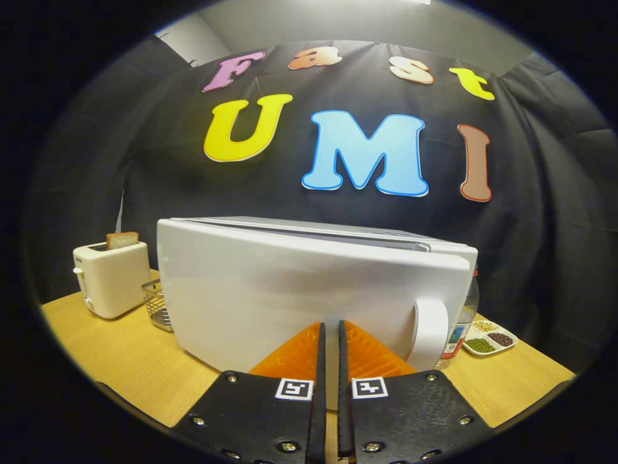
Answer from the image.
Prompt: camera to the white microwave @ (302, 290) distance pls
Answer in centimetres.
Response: 14.7 centimetres

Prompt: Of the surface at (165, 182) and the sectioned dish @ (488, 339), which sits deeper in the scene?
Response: the surface at (165, 182)

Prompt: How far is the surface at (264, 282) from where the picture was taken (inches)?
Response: 6.2 inches

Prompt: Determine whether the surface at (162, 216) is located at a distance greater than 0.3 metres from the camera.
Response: yes

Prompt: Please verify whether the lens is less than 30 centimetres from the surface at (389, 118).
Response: no

